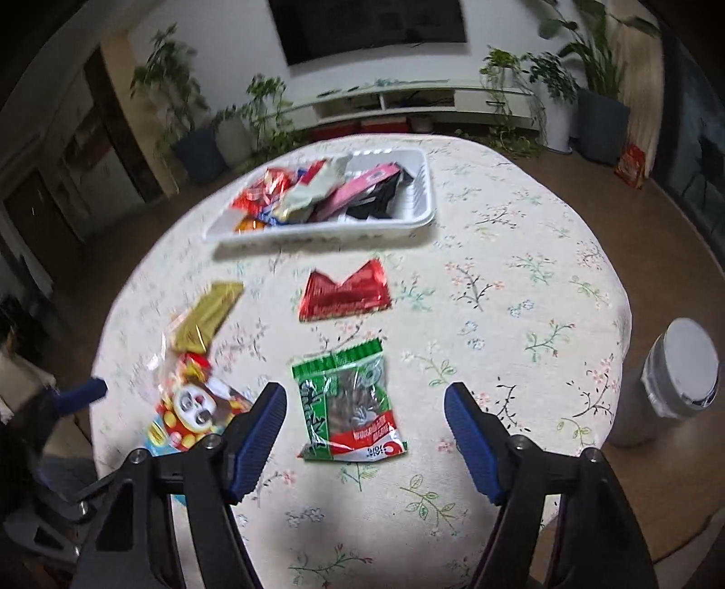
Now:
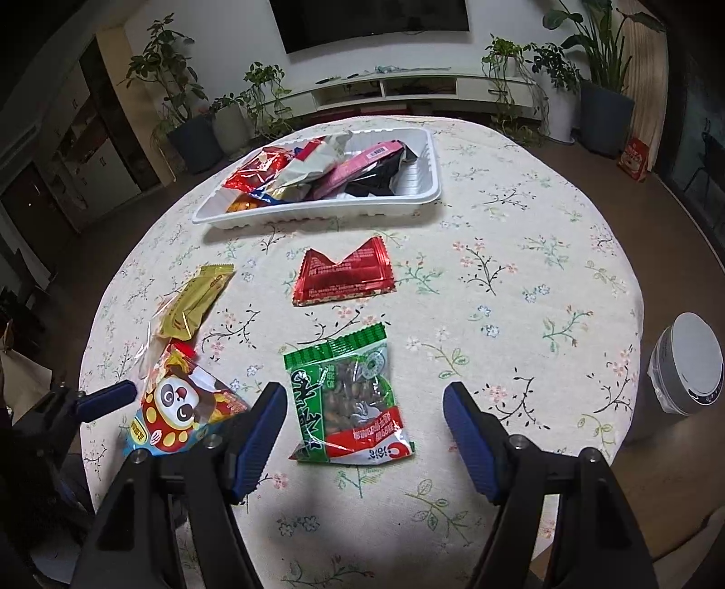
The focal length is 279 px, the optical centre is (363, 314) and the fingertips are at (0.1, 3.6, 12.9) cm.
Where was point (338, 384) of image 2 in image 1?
[340, 391]
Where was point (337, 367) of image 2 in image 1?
[339, 376]
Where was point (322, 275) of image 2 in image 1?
[326, 294]
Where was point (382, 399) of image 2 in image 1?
[378, 404]
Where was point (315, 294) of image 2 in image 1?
[319, 311]
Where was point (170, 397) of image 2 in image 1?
[188, 404]
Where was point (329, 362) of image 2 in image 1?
[332, 372]
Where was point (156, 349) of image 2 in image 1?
[170, 359]
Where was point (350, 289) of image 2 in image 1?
[351, 307]
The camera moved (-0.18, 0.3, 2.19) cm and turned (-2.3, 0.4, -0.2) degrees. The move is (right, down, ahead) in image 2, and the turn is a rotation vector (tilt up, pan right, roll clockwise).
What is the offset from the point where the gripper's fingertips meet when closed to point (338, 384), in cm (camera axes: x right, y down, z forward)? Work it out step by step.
Match in image 1: (340, 391)
Lens distortion: small
With the camera's turn undone = (340, 391) rotated by (2.3, -0.4, 0.2) degrees = (338, 379)
Disparity in y = 379 - 384 = -5 px, too small to triangulate
Depth ≈ 14.4 cm
Right of the camera = (x - centre x) · depth / focal length = (338 - 363) · 14.4 / 279 = -1.3 cm
Down from the camera = (y - centre y) · depth / focal length = (384 - 314) · 14.4 / 279 = 3.6 cm
Offset = (right, down, depth) - fingertips = (-1.3, 3.6, 14.4) - (0.1, 3.6, 12.9) = (-1.4, 0.0, 1.5) cm
Between the fingers? maybe
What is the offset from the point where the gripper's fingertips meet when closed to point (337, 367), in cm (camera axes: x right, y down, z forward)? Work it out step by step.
Match in image 1: (339, 376)
Lens distortion: small
With the camera's turn undone = (339, 376) rotated by (2.3, -0.4, 0.2) degrees = (337, 364)
Disparity in y = 364 - 367 = -3 px, too small to triangulate
Depth ≈ 15.0 cm
Right of the camera = (x - centre x) · depth / focal length = (337 - 363) · 15.0 / 279 = -1.4 cm
Down from the camera = (y - centre y) · depth / focal length = (367 - 314) · 15.0 / 279 = 2.8 cm
Offset = (right, down, depth) - fingertips = (-1.4, 2.8, 15.0) - (0.1, 3.6, 12.9) = (-1.5, -0.8, 2.1) cm
Between the fingers? no
